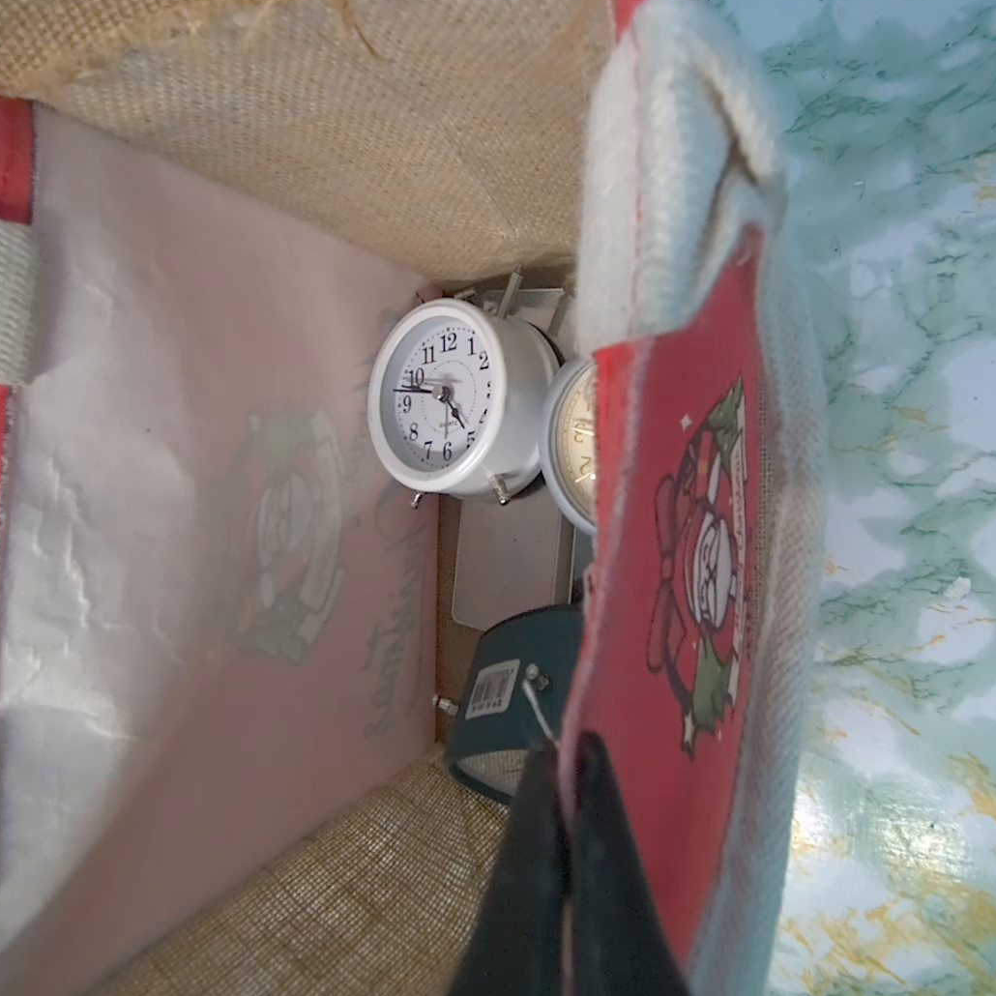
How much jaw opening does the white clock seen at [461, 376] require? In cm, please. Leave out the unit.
8.1

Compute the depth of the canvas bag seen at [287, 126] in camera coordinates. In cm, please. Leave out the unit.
18.4

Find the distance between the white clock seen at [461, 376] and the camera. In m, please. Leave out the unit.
0.292

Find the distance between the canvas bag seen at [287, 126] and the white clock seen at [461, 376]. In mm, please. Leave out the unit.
130

